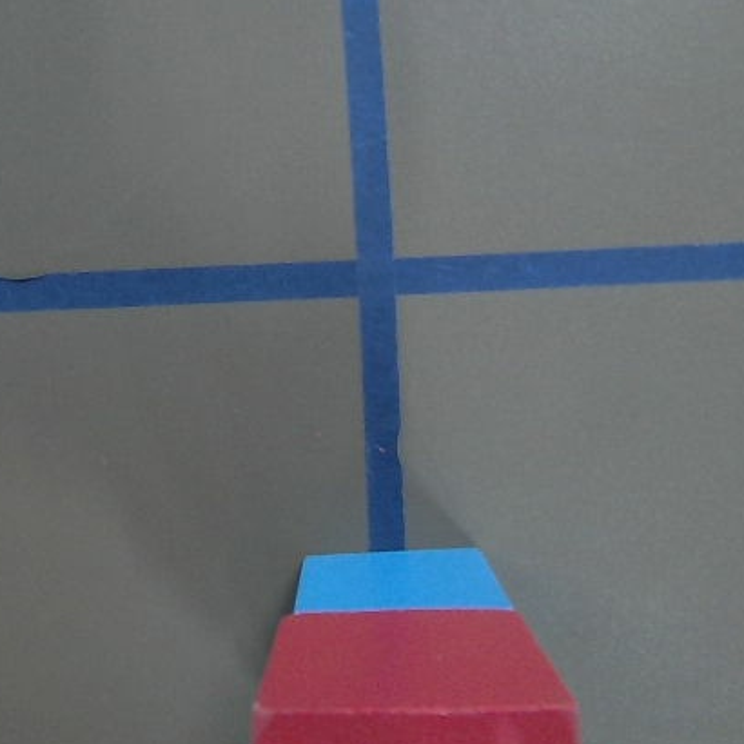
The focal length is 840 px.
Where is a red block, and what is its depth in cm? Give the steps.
Position in the image: (456, 688)
Edge pixels: (260, 689), (567, 689)
Apparent size = 567 - 260 = 307 px
Real size: about 5.4 cm
Distance from the camera = focal length * real size / apparent size = 840 * 5.4 / 307 = 14.8 cm
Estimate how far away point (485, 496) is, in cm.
23.0
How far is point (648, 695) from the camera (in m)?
0.231
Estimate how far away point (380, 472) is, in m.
0.230
